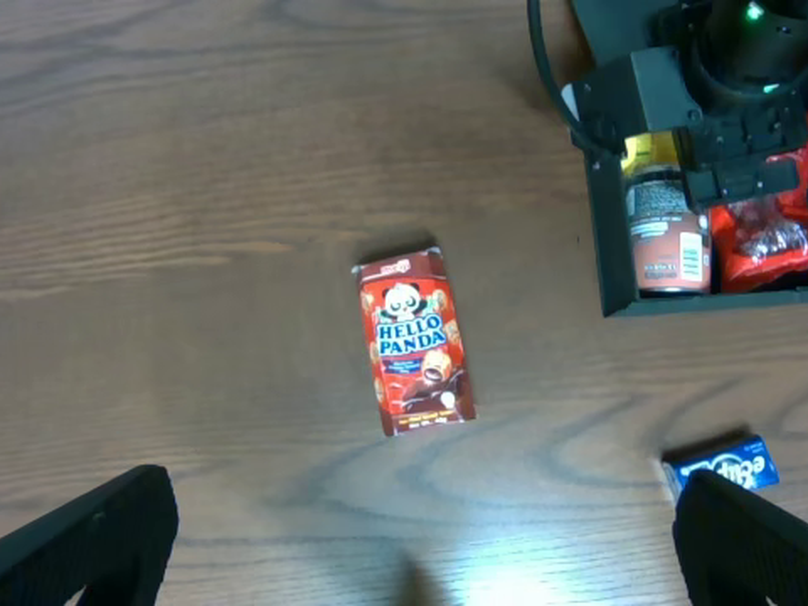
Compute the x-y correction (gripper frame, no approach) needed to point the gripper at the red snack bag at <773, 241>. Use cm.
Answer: 28.1 cm to the right and 7.4 cm down
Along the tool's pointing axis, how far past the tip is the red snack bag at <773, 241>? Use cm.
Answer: 33.7 cm
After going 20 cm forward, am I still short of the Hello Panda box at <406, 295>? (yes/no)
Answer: yes
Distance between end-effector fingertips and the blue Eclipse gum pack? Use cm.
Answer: 43.5 cm
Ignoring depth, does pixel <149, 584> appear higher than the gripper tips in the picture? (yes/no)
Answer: no
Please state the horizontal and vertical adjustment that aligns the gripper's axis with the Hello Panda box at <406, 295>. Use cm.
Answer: 1.0 cm to the left and 12.1 cm down
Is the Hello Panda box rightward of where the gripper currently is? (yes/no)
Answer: no
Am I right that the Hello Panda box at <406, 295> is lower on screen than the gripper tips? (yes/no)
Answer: no
